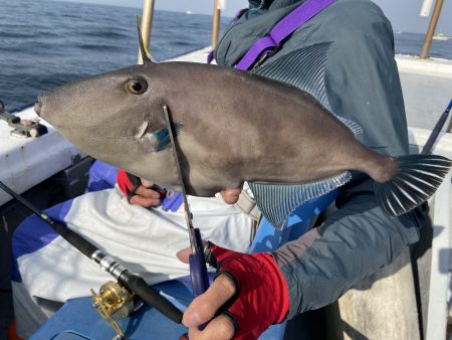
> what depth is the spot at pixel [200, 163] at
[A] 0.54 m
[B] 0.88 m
[A] 0.54 m
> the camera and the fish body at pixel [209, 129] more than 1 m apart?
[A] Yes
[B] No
[B] No
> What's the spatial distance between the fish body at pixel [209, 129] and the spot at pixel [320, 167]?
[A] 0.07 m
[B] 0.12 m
[B] 0.12 m
